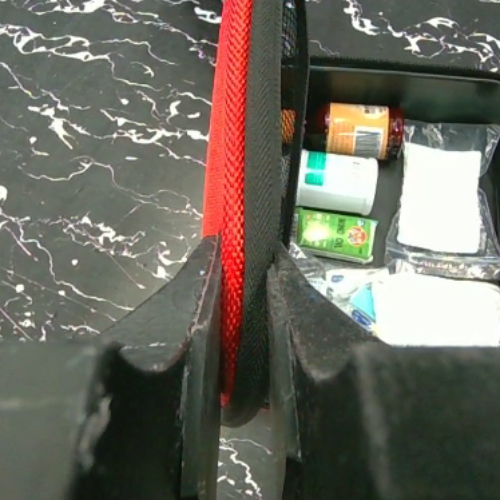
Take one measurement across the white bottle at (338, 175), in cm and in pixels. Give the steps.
Physical span ≈ 4.3 cm
Edge pixels: (334, 210), (341, 155)
Apparent span = sqrt((341 - 334)^2 + (210 - 155)^2) = 55 px
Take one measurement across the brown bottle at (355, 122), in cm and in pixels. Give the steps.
Physical span ≈ 4.0 cm
Edge pixels: (351, 154), (358, 105)
Apparent span = sqrt((358 - 351)^2 + (154 - 105)^2) = 49 px
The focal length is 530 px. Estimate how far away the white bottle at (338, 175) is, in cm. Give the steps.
Depth = focal length * physical span / apparent span = 530 * 4.3 / 55 = 41.4 cm
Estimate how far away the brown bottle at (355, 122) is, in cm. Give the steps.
Depth = focal length * physical span / apparent span = 530 * 4.0 / 49 = 43.3 cm
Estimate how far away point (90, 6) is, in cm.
53.3
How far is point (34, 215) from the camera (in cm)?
45.4
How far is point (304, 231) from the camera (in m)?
0.411
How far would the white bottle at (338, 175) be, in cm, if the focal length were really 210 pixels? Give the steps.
Depth = focal length * physical span / apparent span = 210 * 4.3 / 55 = 16.4 cm
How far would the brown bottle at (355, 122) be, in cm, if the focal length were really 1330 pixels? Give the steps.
Depth = focal length * physical span / apparent span = 1330 * 4.0 / 49 = 108.6 cm
